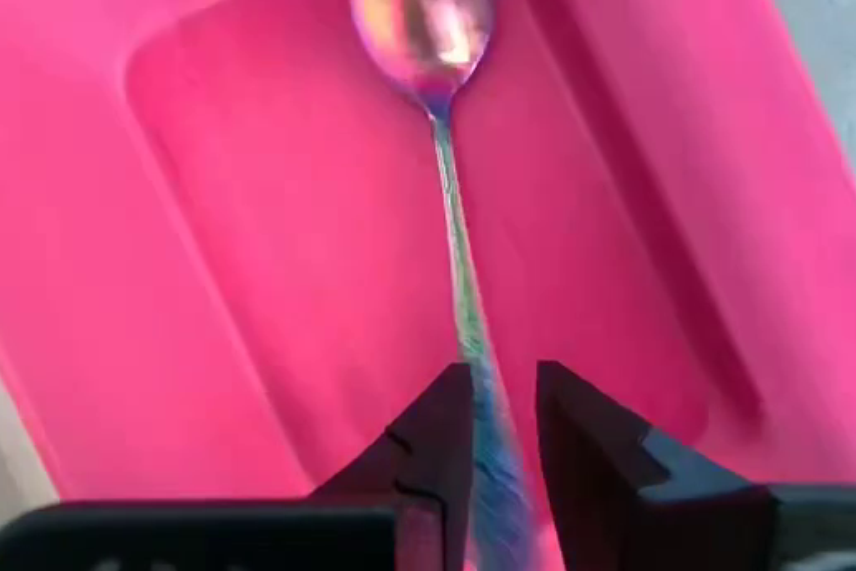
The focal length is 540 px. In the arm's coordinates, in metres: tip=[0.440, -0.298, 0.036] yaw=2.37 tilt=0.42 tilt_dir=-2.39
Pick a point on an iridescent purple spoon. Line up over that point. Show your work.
Iridescent purple spoon: at (428, 30)
Where the gripper would land: (490, 372)
Error right in the picture: about -0.017 m
Error up in the picture: about 0.084 m
Picture right, in the arm's axes = (cos(yaw), sin(yaw)) = (cos(2.37), sin(2.37)) = (-0.717, 0.697)
Picture up, in the arm's axes = (-sin(yaw), cos(yaw)) = (-0.697, -0.717)
Move = error right * picture right + error up * picture up = -0.017 * (-0.717, 0.697) + 0.084 * (-0.697, -0.717) = (-0.046, -0.072) m
Target = tip + move = (0.440, -0.298) + (-0.046, -0.072) = (0.394, -0.370) m
Distance to move = sqrt((-0.046)^2 + (-0.072)^2) = 0.085 m
Lined up before moving (within 0.02 m)? 0.085 >= 0.02, so no
